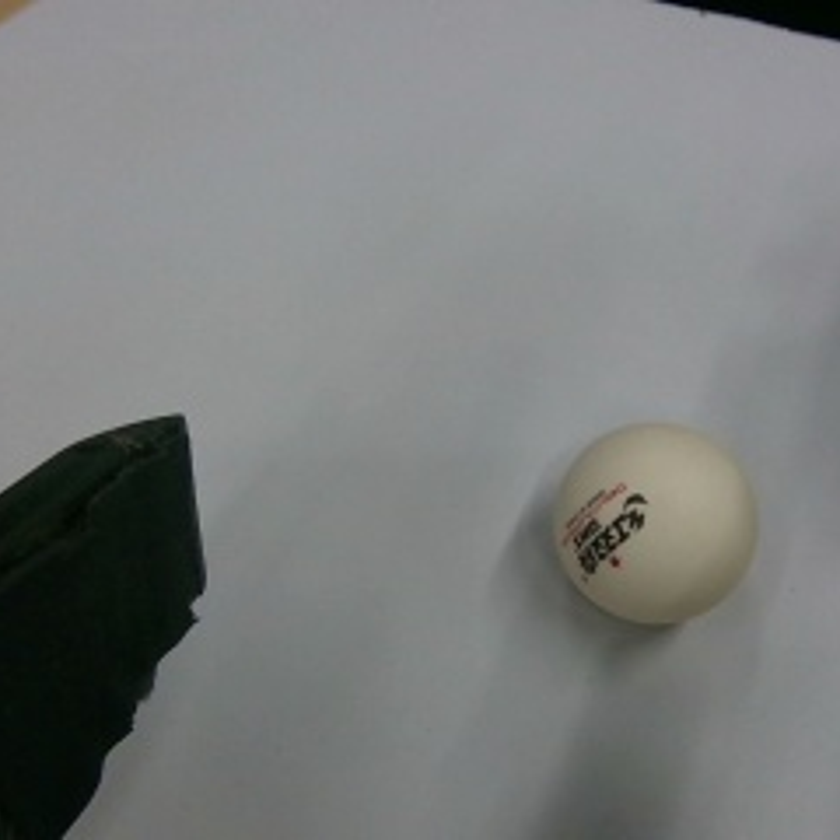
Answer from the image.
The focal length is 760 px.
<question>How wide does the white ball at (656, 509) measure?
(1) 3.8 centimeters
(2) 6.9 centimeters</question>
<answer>1</answer>
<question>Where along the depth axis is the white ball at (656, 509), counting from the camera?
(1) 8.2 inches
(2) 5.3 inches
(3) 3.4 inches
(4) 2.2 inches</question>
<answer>2</answer>
